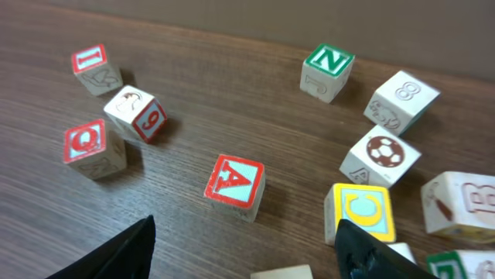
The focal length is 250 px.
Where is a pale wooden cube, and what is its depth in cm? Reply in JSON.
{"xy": [327, 66], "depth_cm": 19.0}
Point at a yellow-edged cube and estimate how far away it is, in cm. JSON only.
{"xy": [356, 202], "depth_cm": 13.5}
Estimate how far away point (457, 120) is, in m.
0.191
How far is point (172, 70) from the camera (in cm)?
24.8
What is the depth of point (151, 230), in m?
0.091
